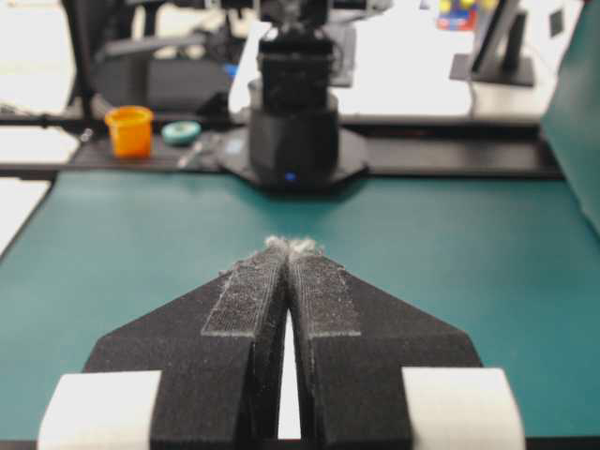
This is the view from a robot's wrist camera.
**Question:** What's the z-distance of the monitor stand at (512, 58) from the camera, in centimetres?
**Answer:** 133.9 cm, roughly.

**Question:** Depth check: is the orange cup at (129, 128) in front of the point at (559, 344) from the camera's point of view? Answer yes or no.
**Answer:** No

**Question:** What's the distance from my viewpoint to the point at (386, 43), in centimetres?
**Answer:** Depth: 145.3 cm.

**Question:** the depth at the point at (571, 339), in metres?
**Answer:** Estimated at 0.572 m.

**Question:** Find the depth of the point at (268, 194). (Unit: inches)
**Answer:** It's roughly 31.2 in from the lens.

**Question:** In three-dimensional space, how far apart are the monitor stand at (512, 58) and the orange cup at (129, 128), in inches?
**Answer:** It comes to 35.2 in.

